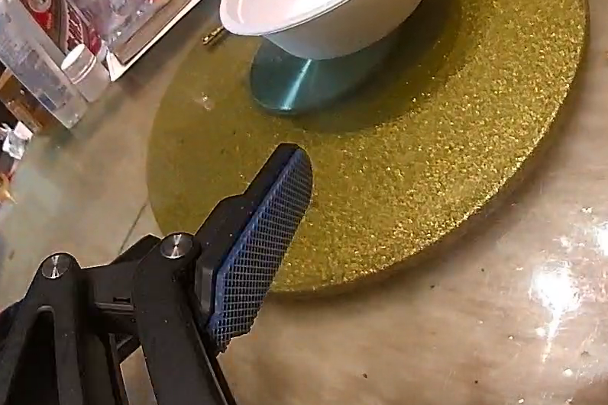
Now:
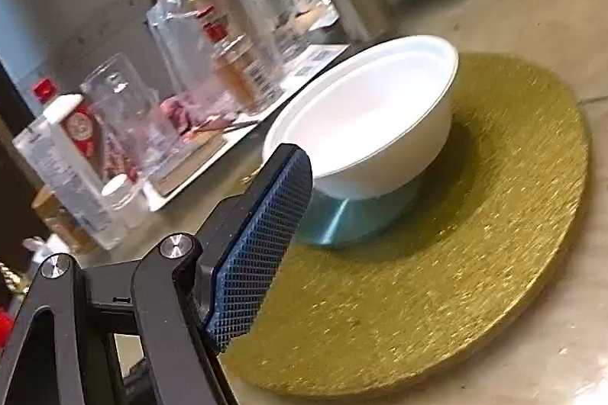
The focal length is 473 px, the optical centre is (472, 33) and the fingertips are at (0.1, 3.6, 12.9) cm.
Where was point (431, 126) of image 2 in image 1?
out of view
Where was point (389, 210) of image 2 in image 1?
[355, 70]
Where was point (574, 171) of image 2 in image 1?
[568, 40]
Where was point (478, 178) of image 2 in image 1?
[459, 38]
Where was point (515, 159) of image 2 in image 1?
[502, 19]
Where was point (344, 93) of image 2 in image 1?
out of view
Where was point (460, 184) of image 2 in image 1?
[439, 43]
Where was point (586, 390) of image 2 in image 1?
[572, 301]
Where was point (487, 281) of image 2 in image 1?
[464, 161]
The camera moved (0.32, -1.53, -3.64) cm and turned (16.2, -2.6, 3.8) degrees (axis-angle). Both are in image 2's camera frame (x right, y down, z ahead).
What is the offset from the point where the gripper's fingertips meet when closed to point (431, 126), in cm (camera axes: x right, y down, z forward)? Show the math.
In image 1: out of view, so can't triangulate
Depth by eye ≈ 26.8 cm
Right of the camera = (x - centre x) · depth / focal length = (431 - 472) · 26.8 / 473 = -2.3 cm
Down from the camera = (y - centre y) · depth / focal length = (126 - 33) · 26.8 / 473 = 5.3 cm
From the fingertips = (right, down, depth) - fingertips = (-2.3, 5.3, 26.8) - (0.1, 3.6, 12.9) = (-2.4, 1.7, 13.9) cm
Between the fingers? no
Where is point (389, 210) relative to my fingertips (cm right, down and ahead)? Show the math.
In image 1: (355, 70)
Lens distortion: too large to triangulate
Depth by eye ≈ 28.2 cm
Right of the camera ≈ -5.3 cm
Down from the camera ≈ 11.2 cm
From the fingertips = (right, down, depth) - fingertips = (-5.3, 11.2, 28.2) - (0.1, 3.6, 12.9) = (-5.4, 7.6, 15.3) cm
Between the fingers? no
